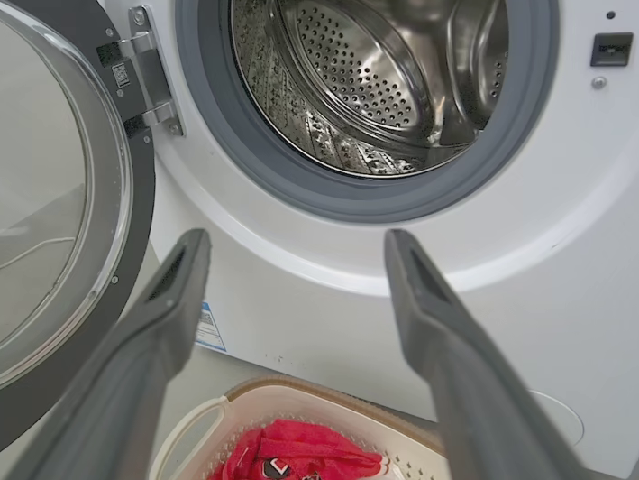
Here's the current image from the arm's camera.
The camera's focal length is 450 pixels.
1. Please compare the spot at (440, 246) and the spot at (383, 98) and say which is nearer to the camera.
The spot at (440, 246).
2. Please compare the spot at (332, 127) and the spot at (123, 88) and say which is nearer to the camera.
The spot at (123, 88).
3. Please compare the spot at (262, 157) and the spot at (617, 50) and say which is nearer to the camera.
The spot at (617, 50).
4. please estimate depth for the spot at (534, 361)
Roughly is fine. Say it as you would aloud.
Forty-seven centimetres.
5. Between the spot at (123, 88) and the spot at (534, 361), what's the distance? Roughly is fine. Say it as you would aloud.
Fifty centimetres.
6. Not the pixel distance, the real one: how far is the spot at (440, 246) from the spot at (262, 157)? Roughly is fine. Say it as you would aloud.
Twenty-two centimetres.
